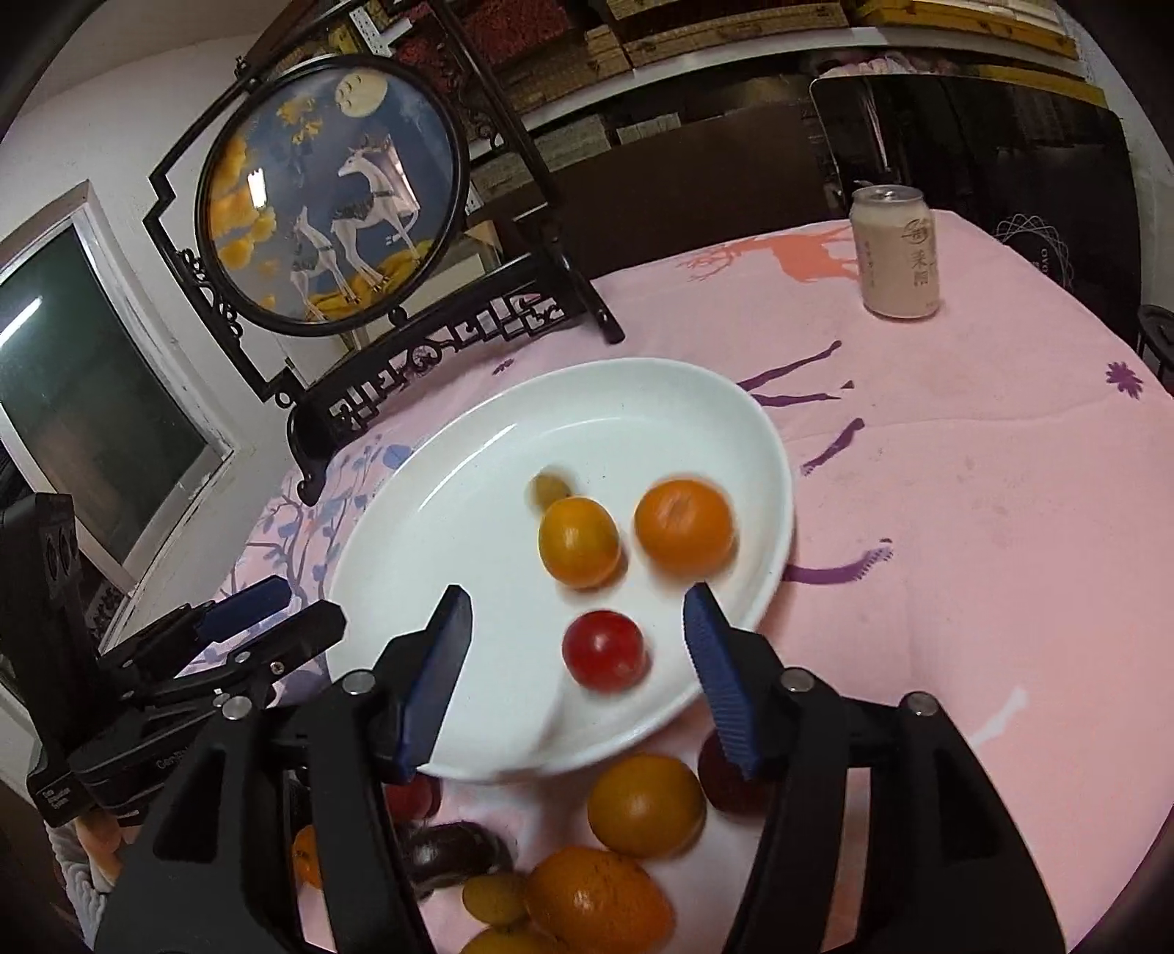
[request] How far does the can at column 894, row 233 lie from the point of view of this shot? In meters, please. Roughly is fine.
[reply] 0.20 meters
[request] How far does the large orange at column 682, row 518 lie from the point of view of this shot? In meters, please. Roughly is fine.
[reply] 0.17 meters
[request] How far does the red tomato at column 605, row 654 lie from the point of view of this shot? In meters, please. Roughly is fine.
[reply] 0.15 meters
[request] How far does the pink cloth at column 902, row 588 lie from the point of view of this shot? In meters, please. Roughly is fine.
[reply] 0.14 meters
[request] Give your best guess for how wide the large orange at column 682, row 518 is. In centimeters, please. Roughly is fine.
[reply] 4 centimeters
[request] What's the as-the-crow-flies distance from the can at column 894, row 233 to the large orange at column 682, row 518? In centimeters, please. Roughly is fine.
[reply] 24 centimeters
